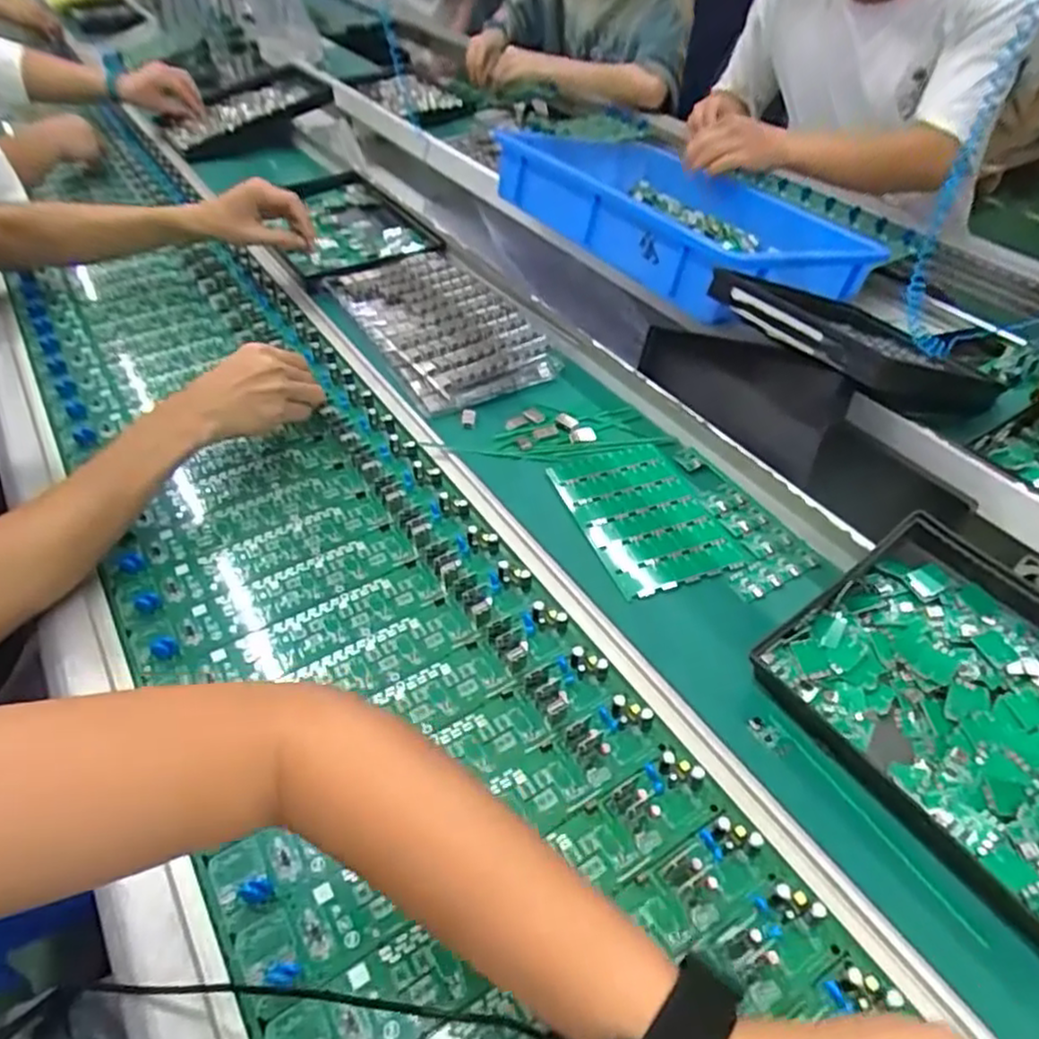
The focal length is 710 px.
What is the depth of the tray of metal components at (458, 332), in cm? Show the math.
Opposite edges: (326, 282), (558, 371)
Actual span: about 28.7 cm
Apparent span = sqrt((558 - 326)^2 + (371 - 282)^2) = 248 px
Depth = focal length * actual span / apparent span = 710 * 28.7 / 248 = 82.2 cm
